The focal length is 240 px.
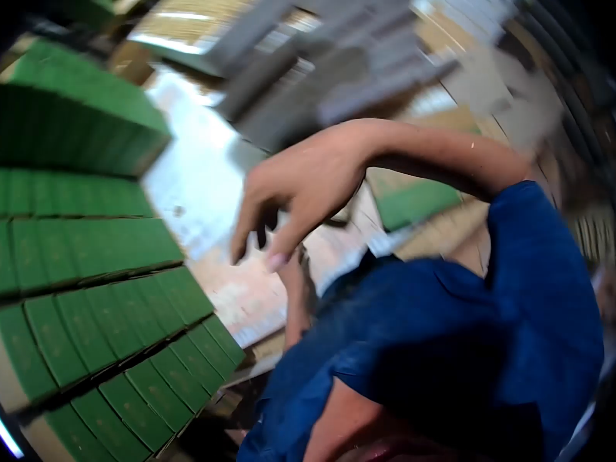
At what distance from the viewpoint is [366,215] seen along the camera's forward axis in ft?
2.217

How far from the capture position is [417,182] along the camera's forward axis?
2.079 feet

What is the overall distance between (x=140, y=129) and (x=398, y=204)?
906 mm

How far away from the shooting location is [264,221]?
19.5 centimetres

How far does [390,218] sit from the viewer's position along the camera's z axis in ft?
2.091

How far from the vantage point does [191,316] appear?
2.050 ft

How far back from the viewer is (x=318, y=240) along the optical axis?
2.304 feet

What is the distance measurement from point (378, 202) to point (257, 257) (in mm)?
399

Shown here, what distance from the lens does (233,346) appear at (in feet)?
2.378

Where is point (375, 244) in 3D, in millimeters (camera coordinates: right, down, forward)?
(197, 41, 675)

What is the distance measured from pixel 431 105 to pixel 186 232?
0.946m

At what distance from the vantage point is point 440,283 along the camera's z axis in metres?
0.206

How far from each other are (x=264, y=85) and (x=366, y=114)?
0.417m

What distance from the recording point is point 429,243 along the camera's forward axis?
693 millimetres

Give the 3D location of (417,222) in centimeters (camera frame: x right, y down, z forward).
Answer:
(33.8, -2.4, 67.2)

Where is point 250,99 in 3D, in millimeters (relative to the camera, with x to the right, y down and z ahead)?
(-95, -220, 344)

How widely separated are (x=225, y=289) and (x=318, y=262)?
33.1 cm
